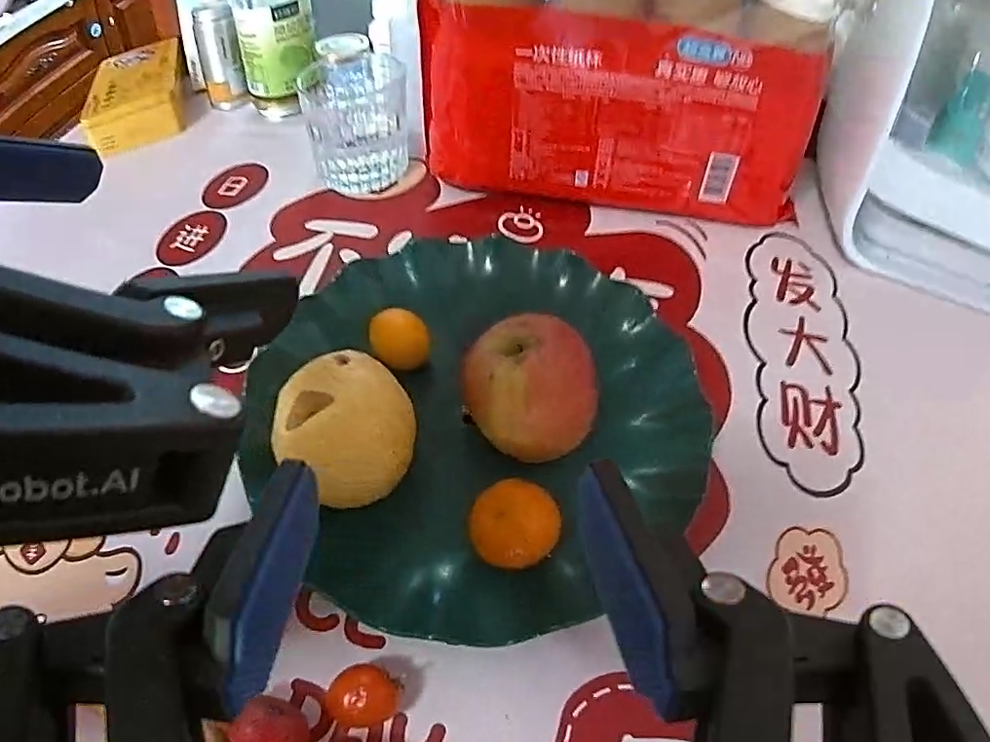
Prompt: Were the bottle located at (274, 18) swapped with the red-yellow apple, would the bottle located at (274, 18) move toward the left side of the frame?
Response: No.

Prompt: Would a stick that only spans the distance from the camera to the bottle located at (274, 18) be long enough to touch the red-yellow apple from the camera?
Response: Yes.

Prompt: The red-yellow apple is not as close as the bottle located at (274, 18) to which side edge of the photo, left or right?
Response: Left.

